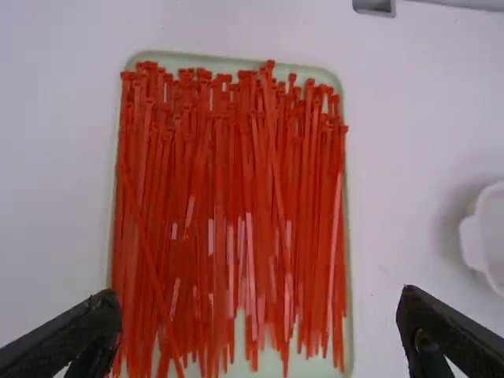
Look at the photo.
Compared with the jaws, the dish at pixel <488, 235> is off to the right.
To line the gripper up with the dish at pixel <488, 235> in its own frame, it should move 30 centimeters to the right and 15 centimeters down.
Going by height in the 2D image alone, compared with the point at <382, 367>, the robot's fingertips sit higher.
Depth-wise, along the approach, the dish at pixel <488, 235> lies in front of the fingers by 26 centimeters.
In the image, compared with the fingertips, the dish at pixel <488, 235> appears higher.
